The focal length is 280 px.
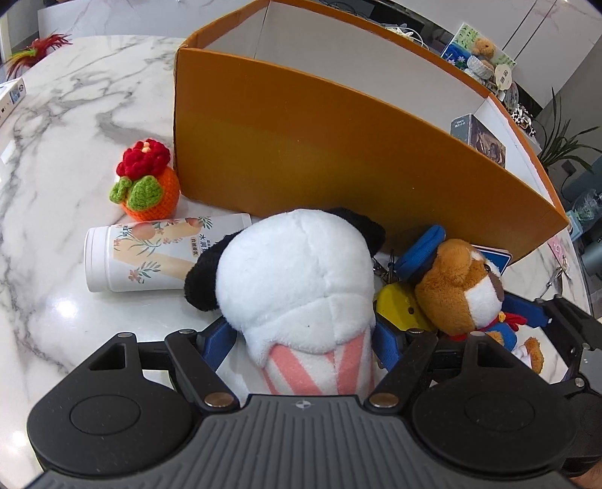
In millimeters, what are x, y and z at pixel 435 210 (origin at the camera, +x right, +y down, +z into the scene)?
(79, -25, 165)

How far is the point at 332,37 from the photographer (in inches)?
9.08

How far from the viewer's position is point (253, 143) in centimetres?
13.6

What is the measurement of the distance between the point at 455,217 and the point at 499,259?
5.7 cm

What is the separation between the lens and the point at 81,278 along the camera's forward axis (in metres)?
0.132

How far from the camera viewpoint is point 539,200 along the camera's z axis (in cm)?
14.0

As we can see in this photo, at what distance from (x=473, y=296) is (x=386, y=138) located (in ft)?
0.316

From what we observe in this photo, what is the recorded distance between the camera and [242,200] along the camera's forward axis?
17.8cm

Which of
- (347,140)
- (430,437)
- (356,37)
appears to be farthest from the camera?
(356,37)

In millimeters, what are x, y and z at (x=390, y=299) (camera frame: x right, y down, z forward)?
(51, 31, 171)

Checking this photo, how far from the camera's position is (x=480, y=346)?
8.1 cm

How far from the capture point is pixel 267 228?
111 mm

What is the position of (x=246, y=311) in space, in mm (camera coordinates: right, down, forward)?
(-24, 23, 102)

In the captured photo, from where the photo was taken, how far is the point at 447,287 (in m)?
0.144

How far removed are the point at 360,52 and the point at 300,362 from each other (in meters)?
0.297

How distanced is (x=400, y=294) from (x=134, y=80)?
0.340 m

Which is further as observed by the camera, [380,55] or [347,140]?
[380,55]

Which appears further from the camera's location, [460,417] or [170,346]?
[170,346]

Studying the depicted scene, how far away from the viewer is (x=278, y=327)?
0.324 ft

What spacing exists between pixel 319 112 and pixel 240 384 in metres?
0.144

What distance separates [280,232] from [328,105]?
6.2 cm

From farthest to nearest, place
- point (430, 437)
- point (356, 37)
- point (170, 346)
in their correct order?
point (356, 37)
point (170, 346)
point (430, 437)

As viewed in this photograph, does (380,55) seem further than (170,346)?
Yes
